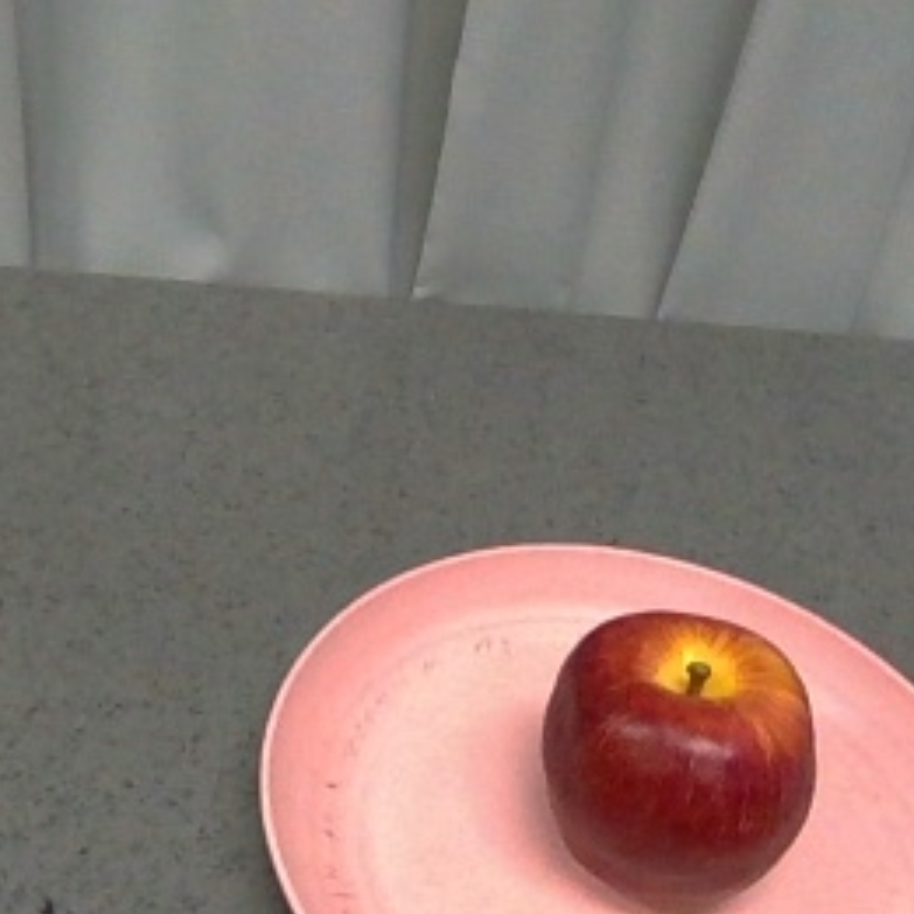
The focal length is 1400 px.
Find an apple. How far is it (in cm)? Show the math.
Position in the image: (677, 723)
Edges: (679, 614), (679, 908)
Span in the image = 908 - 614 = 294 px
True span ~ 8.3 cm
Depth = focal length * true span / span in the image = 1400 * 8.3 / 294 = 39.5 cm
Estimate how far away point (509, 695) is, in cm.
48.4
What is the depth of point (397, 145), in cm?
70.3
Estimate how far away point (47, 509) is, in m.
0.577
